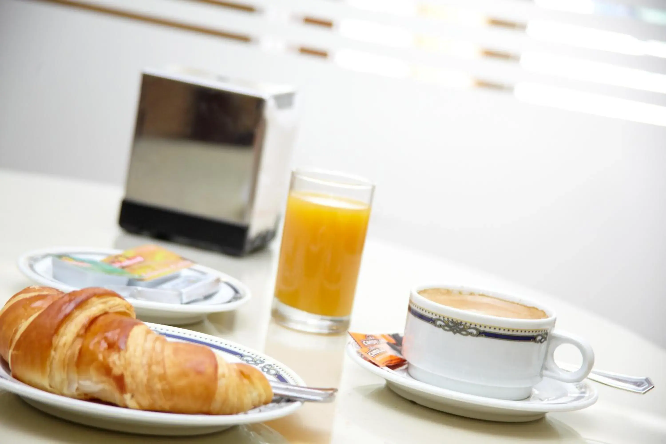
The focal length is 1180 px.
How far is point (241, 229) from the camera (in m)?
1.046
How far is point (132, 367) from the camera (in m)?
0.604
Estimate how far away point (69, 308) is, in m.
0.619
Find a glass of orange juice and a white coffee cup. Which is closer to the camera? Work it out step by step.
Glass of orange juice: pixel (321, 249), depth ≈ 86.0 cm
White coffee cup: pixel (485, 347), depth ≈ 71.0 cm
Compare the depths: 71.0 < 86.0
Closer: white coffee cup
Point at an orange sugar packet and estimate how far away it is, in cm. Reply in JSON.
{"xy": [379, 349], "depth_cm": 75.6}
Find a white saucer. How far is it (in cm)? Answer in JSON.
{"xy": [481, 404], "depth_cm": 69.3}
